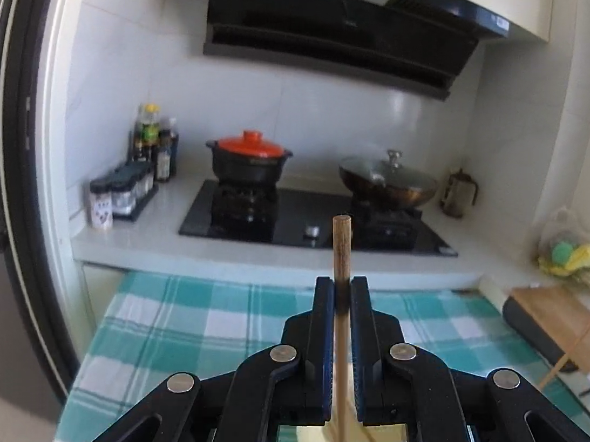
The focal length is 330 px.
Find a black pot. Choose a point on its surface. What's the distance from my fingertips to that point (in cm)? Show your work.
Where the fingertips would meet: at (337, 288), depth ≈ 13.1 cm
Black pot: at (240, 169), depth ≈ 84.0 cm
Ahead = object depth - fingertip depth = 84.0 - 13.1 = 70.9 cm
Right of the fingertips ≈ -25.4 cm
Down from the fingertips ≈ -11.9 cm
Distance = sqrt(ahead^2 + right^2 + down^2) = sqrt(70.9^2 + (-25.4)^2 + (-11.9)^2) = 76.2 cm
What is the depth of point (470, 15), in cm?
79.3
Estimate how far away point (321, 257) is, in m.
0.760
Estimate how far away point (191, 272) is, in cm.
64.4
